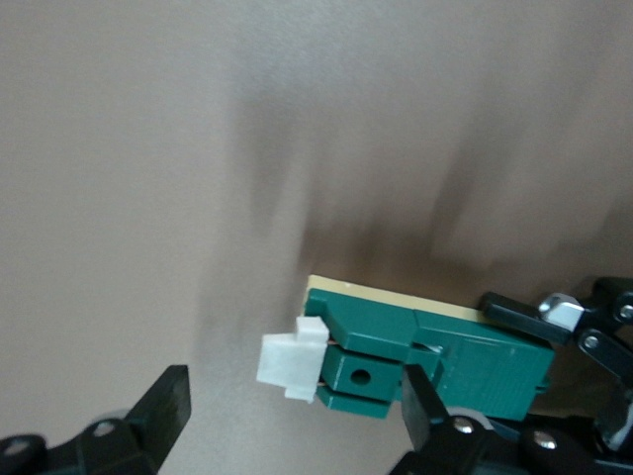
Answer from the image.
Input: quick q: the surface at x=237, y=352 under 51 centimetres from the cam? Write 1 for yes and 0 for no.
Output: 1
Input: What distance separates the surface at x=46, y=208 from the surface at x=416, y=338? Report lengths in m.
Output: 0.188 metres.
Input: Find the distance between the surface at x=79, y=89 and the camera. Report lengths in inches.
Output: 6.7 inches.
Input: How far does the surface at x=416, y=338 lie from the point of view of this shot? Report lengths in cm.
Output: 16.1 centimetres.
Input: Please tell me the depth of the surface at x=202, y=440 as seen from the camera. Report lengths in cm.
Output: 22.9 centimetres.
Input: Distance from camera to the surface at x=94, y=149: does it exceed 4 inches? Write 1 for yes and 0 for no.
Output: 1
